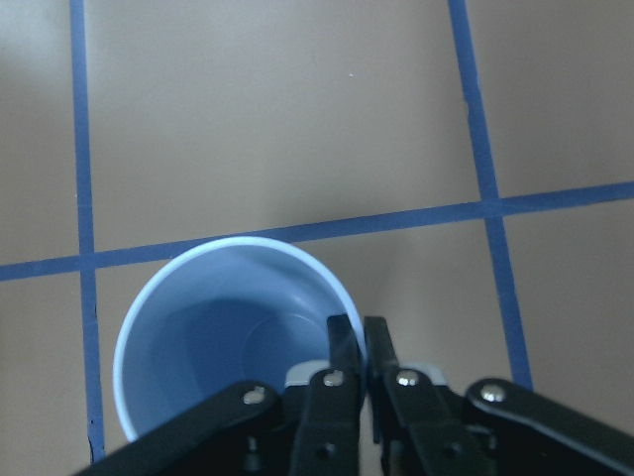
viewer distance to point 469,103 - 262 millimetres
point 223,335 distance from lens - 207 millimetres
point 187,402 distance from viewpoint - 182 millimetres
point 203,292 z distance from camera - 181 millimetres
depth to point 396,376 - 120 millimetres
point 388,214 depth from viewpoint - 261 millimetres
point 419,202 z-depth - 260 millimetres
